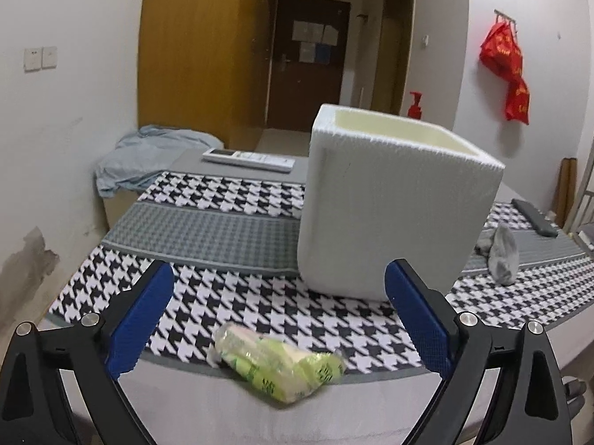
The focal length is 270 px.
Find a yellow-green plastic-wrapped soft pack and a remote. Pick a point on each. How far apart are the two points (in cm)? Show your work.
Yellow-green plastic-wrapped soft pack: pixel (277, 368), depth ≈ 15.1 cm
Remote: pixel (248, 160), depth ≈ 55.2 cm
Difference in the image plane ≈ 18.1 cm
Depth difference = 55.2 - 15.1 = 40.1 cm
Total distance = sqrt(difference in the image plane^2 + depth difference^2) = sqrt(18.1^2 + 40.1^2) = 44.0 cm
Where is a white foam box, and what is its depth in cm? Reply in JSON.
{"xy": [392, 204], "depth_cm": 20.6}
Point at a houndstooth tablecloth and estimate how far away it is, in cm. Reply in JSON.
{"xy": [259, 301], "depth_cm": 24.6}
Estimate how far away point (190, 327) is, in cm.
20.7
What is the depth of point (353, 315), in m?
0.235
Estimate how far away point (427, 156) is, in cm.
18.6
